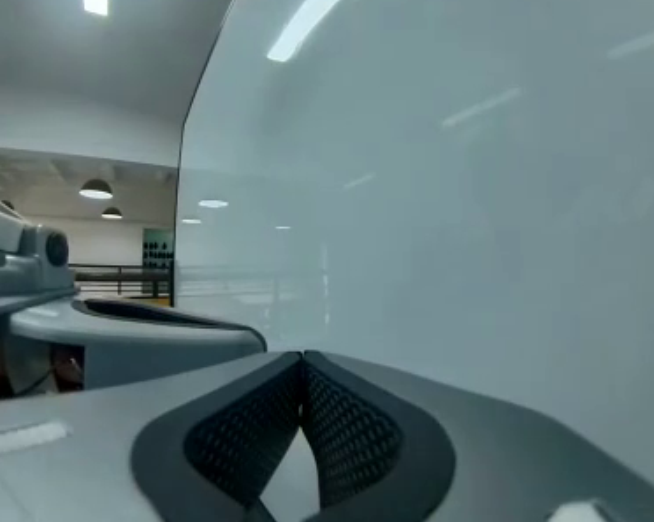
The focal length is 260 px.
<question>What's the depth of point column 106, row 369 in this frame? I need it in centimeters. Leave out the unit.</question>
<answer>7.8</answer>
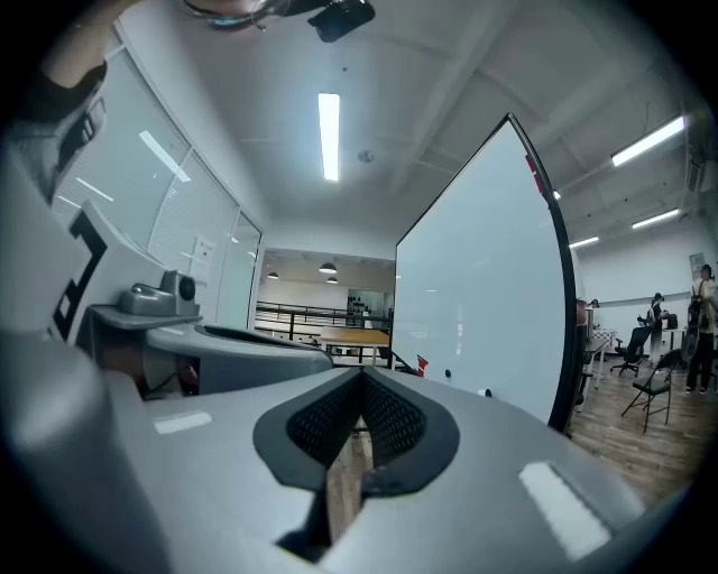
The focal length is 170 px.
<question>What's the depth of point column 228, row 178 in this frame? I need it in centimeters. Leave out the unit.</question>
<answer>164.1</answer>
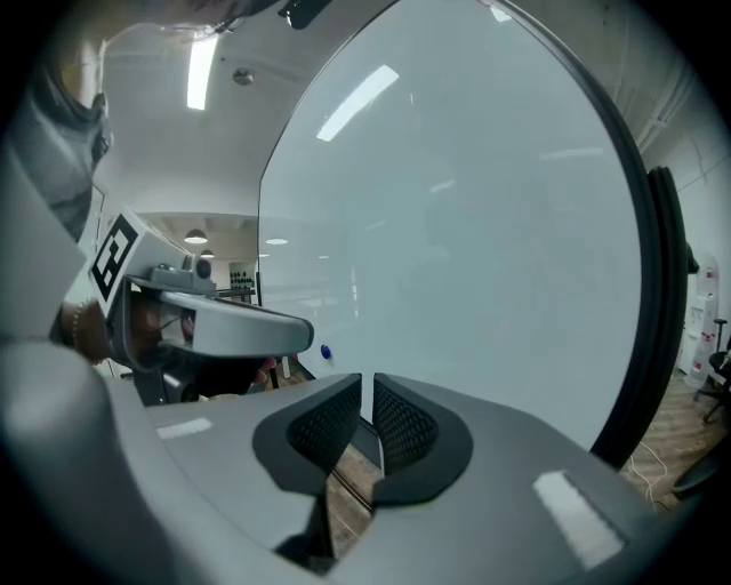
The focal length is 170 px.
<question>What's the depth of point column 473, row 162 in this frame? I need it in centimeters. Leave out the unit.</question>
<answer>11.8</answer>
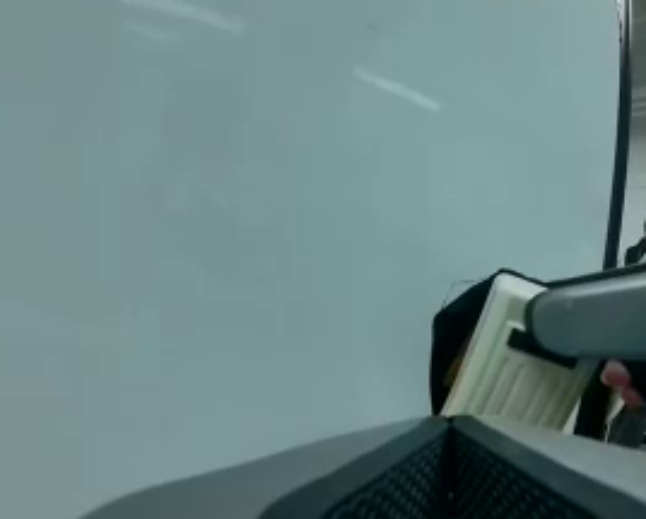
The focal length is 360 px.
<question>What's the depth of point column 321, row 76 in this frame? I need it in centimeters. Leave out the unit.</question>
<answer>17.5</answer>
